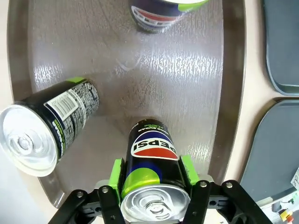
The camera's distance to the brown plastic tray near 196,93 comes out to twenty centimetres.
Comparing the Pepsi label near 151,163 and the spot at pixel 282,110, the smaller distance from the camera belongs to the Pepsi label near 151,163.
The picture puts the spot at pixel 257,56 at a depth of nineteen centimetres.
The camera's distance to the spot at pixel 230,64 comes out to nineteen centimetres.
